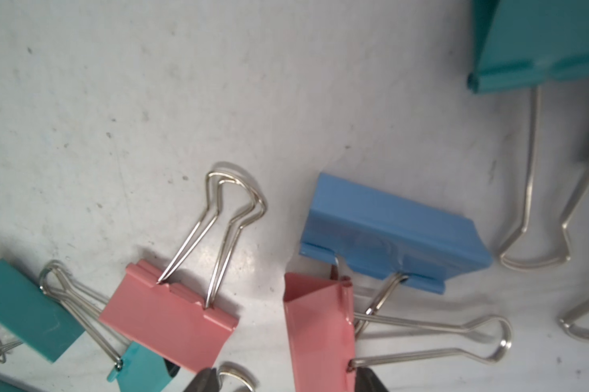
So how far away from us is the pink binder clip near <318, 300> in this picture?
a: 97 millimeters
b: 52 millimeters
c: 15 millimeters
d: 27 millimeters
a
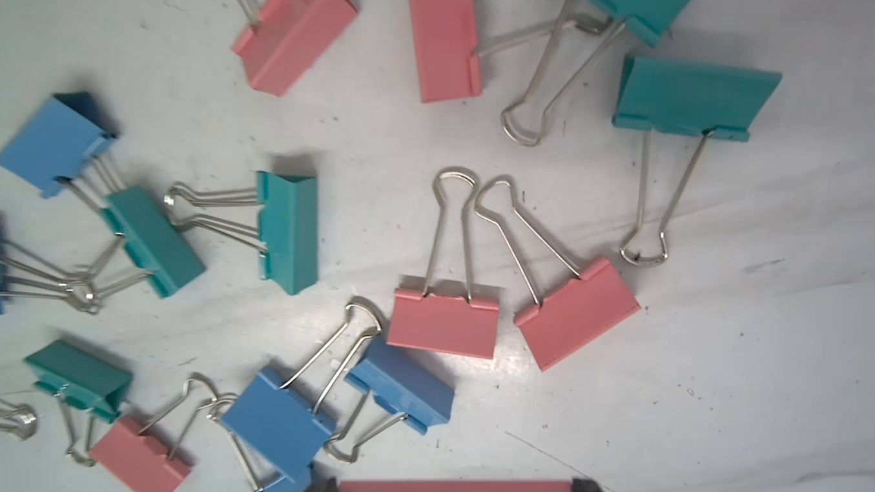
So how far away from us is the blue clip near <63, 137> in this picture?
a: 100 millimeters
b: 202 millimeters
b
